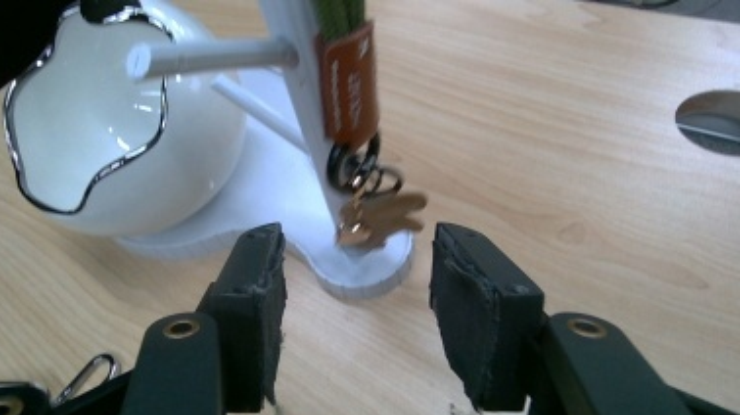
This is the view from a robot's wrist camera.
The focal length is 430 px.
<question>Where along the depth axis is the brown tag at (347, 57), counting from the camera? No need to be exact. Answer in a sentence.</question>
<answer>From the lens, the brown tag at (347, 57) is about 5 in away.</answer>
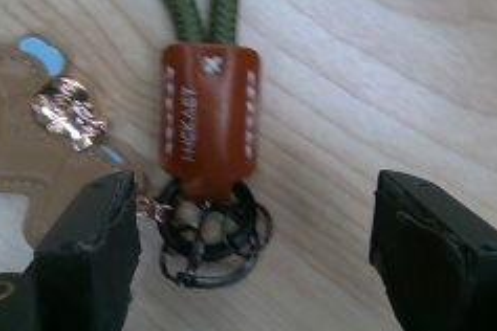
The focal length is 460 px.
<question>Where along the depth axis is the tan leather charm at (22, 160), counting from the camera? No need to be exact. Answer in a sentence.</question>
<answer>From the lens, the tan leather charm at (22, 160) is about 5 in away.</answer>
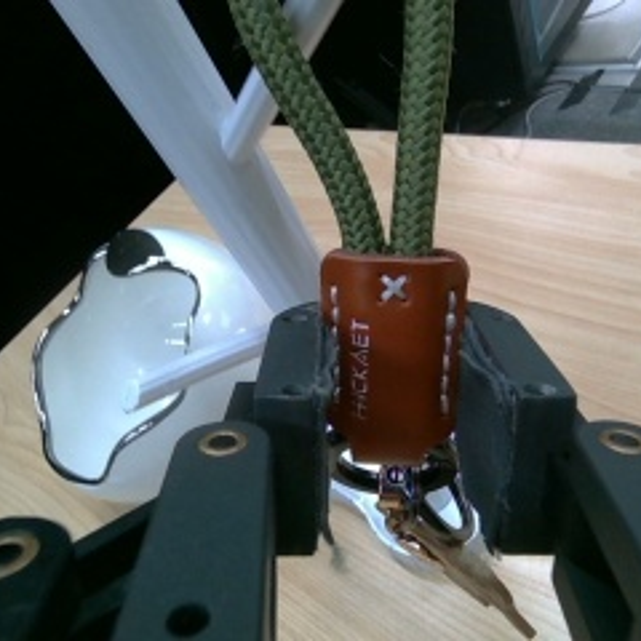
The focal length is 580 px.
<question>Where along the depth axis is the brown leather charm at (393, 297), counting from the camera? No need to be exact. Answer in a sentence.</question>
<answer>From the lens, the brown leather charm at (393, 297) is about 3 in away.</answer>
